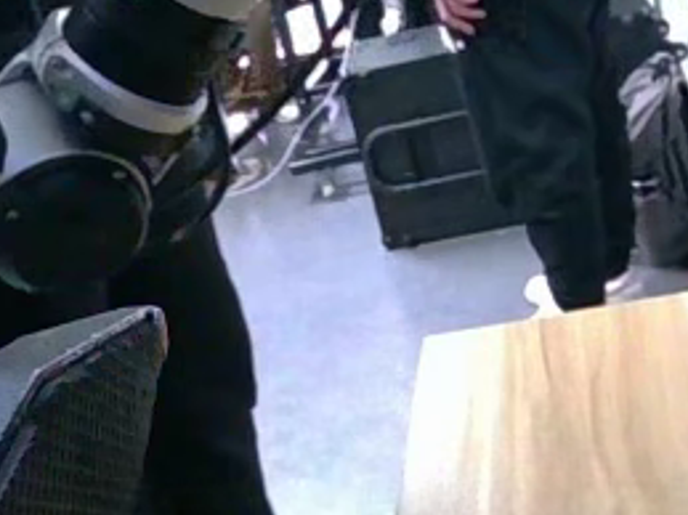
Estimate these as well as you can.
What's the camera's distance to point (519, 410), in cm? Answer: 63.6 centimeters
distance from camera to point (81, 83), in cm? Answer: 40.6 centimeters
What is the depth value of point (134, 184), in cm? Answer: 42.2 centimeters
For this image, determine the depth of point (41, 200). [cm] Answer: 40.6 centimeters
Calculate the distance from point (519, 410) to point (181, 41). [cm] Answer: 34.2 centimeters
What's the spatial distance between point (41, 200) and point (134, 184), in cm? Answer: 3.6 centimeters
